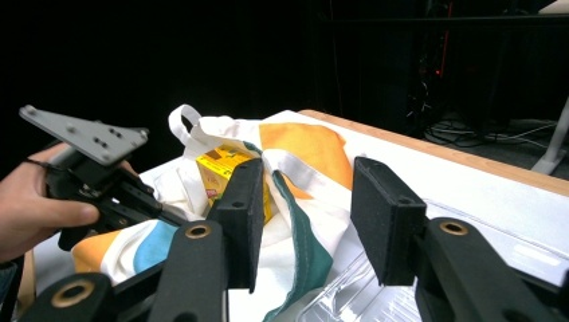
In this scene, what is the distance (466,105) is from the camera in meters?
1.737

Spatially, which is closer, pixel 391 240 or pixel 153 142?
pixel 391 240

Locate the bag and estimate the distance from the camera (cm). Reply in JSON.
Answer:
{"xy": [302, 176], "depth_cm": 26.9}

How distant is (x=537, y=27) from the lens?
0.881 meters

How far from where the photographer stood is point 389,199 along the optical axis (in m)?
0.074

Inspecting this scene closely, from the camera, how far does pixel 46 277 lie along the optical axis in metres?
0.330

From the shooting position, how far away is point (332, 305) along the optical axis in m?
0.254

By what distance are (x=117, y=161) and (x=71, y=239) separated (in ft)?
0.287

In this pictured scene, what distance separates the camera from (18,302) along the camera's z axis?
0.996ft

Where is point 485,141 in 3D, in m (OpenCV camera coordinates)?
(1.151, -0.110, 1.658)

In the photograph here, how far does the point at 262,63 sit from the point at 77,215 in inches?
47.03

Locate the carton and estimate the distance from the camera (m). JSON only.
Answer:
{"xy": [223, 167], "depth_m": 0.279}

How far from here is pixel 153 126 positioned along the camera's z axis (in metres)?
1.068

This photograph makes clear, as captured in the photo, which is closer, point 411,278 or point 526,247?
point 411,278

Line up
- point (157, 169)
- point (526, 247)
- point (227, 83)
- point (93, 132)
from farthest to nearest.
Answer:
point (227, 83) → point (157, 169) → point (526, 247) → point (93, 132)

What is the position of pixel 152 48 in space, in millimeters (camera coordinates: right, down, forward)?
(-452, -384, 995)

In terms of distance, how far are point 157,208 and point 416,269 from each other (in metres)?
0.280

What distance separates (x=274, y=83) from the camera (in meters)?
1.415

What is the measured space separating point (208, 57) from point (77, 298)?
1210 millimetres
